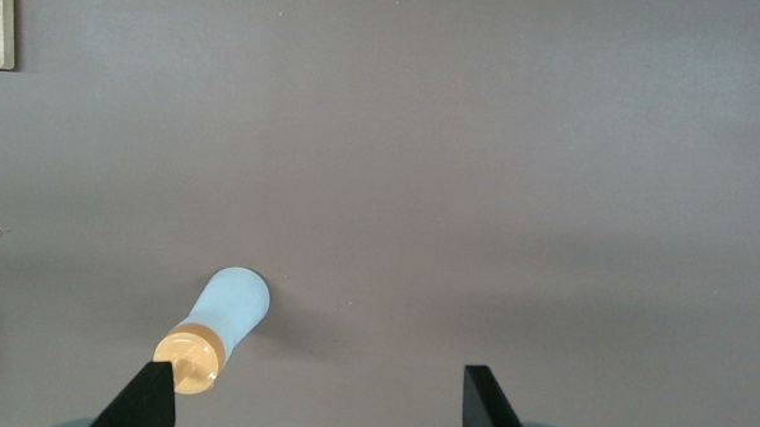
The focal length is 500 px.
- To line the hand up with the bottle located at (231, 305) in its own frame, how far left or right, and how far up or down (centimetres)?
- To center the bottle located at (231, 305) on the tool axis, the gripper moves 10.0 centimetres left and 7.4 centimetres down.
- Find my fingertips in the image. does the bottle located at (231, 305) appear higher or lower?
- In the image, the bottle located at (231, 305) appears higher than the fingertips.
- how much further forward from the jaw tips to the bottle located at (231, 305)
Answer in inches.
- Roughly 11.2 inches ahead of the tips.
